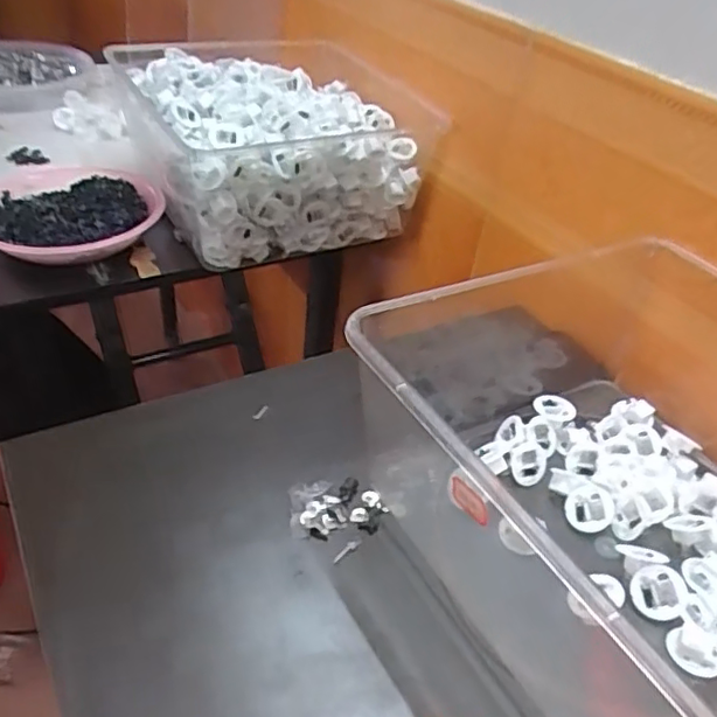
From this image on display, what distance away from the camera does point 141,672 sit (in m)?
0.384

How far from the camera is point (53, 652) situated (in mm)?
390

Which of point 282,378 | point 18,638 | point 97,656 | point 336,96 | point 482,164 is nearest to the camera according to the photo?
point 97,656

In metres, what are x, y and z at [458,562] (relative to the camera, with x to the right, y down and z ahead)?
(0.069, 0.141, 0.471)

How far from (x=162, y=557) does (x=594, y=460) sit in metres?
0.327

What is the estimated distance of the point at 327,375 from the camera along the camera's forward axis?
0.585m

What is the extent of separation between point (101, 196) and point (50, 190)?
0.060m

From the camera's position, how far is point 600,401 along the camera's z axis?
0.584 meters

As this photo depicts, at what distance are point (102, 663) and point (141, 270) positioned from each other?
437 mm

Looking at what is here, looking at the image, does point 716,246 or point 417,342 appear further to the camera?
point 417,342

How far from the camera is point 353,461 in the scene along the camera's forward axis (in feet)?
1.697

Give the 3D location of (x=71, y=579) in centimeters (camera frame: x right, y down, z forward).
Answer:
(-17.6, 13.6, 41.9)

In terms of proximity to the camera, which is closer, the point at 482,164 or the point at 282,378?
the point at 282,378

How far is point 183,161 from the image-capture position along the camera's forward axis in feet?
2.208

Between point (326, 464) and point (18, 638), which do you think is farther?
point (18, 638)

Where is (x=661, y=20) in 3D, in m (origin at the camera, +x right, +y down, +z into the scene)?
(0.554, -0.618, 1.245)

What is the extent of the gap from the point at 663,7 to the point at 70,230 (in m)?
1.113

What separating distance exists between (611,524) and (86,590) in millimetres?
353

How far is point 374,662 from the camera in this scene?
40.3cm

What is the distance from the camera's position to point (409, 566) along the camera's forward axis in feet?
1.523

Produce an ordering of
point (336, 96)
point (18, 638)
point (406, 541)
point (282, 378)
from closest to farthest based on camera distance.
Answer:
point (406, 541), point (282, 378), point (336, 96), point (18, 638)

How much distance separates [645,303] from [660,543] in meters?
0.203

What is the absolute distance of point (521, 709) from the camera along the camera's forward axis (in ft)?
1.297
